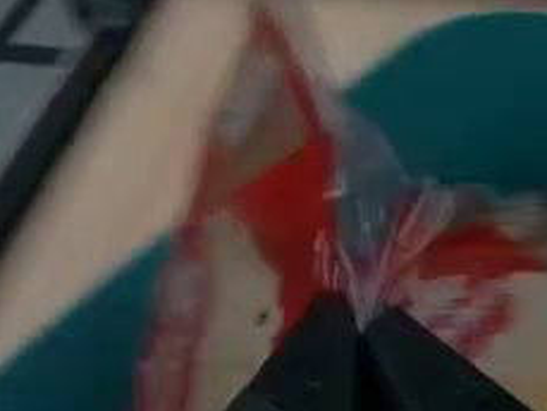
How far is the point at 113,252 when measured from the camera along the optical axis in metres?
0.388

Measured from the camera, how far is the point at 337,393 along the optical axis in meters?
0.074

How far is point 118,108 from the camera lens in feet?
1.484

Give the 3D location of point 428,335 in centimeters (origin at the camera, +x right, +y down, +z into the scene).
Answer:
(1.8, 1.5, 9.0)

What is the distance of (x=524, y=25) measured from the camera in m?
0.270

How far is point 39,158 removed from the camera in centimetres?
42.9

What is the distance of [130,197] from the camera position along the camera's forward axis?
409mm

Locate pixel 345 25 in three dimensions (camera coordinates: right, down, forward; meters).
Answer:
(0.043, -0.109, 0.465)

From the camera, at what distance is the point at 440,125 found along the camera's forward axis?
0.289 metres

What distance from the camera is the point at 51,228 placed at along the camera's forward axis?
404 millimetres

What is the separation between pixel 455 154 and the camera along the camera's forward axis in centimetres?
29.9

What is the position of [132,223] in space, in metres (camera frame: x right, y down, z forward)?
(-0.072, 0.009, 0.397)
